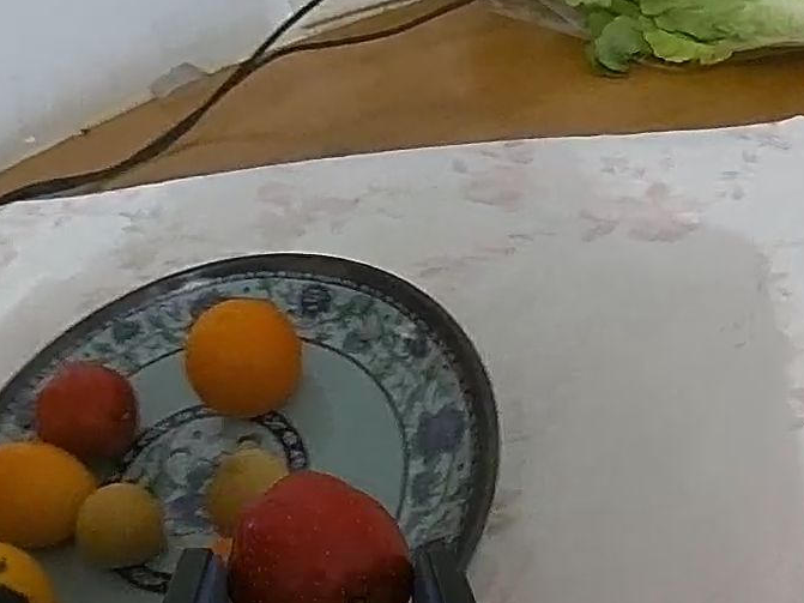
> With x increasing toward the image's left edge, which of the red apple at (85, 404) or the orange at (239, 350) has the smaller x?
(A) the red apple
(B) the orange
(B)
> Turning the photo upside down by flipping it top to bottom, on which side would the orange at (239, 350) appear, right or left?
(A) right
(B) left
(B)
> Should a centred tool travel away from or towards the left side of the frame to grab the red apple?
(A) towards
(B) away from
(A)
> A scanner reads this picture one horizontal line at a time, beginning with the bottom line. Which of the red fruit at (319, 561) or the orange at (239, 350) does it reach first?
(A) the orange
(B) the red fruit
(B)
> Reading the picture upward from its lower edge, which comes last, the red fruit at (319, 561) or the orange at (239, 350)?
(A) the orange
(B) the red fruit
(A)
